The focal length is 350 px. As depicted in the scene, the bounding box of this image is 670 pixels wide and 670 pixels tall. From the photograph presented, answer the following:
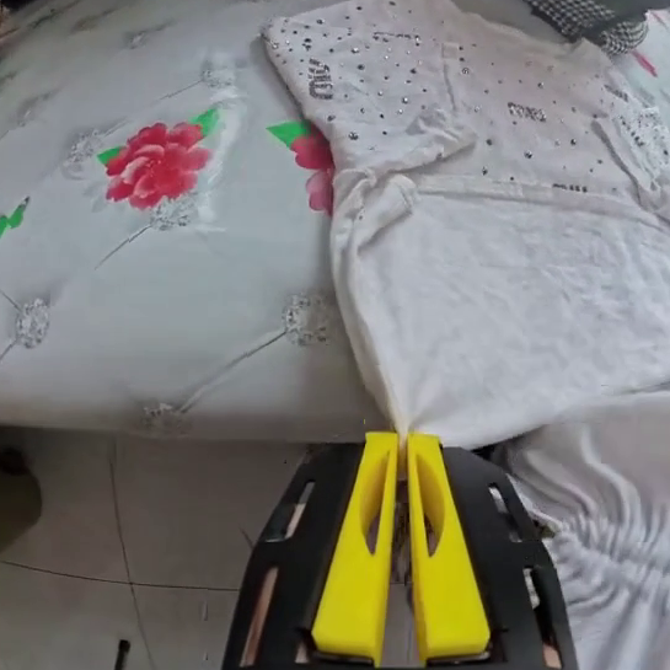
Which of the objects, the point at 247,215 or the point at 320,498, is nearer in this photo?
the point at 320,498

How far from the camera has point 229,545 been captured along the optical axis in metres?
0.912

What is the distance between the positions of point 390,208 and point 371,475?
203mm

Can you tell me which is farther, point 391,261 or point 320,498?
point 391,261

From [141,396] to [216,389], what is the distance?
2.05 inches

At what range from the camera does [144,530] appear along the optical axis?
2.904ft

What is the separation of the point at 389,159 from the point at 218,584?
1165 millimetres

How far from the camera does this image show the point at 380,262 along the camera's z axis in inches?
9.53

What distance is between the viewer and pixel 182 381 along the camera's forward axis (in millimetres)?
212

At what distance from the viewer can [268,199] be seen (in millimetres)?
235

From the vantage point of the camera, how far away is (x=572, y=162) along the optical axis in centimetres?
28.4

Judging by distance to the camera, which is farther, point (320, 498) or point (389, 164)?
point (389, 164)

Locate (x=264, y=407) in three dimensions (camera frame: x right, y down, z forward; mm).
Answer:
(-46, 44, 219)

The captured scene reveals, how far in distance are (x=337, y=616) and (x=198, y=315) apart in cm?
19.4

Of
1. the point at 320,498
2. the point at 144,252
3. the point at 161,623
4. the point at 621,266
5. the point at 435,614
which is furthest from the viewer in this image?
the point at 161,623

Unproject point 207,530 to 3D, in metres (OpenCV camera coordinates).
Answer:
(-0.417, 0.557, 0.912)

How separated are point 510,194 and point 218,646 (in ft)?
4.506

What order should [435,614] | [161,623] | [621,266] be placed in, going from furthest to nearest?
[161,623] → [621,266] → [435,614]

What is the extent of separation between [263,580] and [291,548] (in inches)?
0.40

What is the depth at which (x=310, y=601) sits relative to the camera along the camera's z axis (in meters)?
0.056

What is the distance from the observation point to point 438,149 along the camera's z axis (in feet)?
0.835

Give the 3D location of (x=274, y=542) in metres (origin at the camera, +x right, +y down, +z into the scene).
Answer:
(-0.016, 0.048, 0.072)

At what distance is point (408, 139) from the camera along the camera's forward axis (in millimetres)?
253
